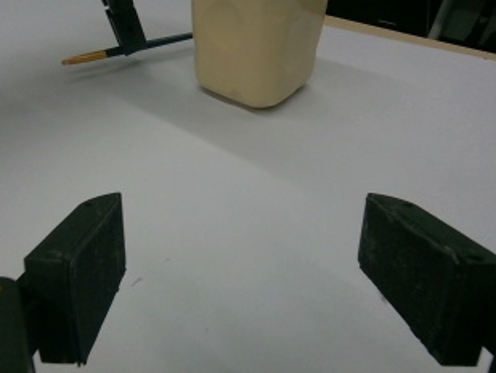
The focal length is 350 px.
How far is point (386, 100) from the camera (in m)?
0.29
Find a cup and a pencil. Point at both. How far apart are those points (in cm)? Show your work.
Cup: pixel (256, 49), depth ≈ 23.7 cm
Pencil: pixel (111, 52), depth ≈ 31.8 cm
Difference in the image plane ≈ 12.5 cm
Depth difference = 31.8 - 23.7 = 8.1 cm
Straight-line distance = sqrt(difference in the image plane^2 + depth difference^2) = sqrt(12.5^2 + 8.1^2) = 14.9 cm
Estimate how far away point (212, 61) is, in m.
0.27
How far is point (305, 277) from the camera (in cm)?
17.1
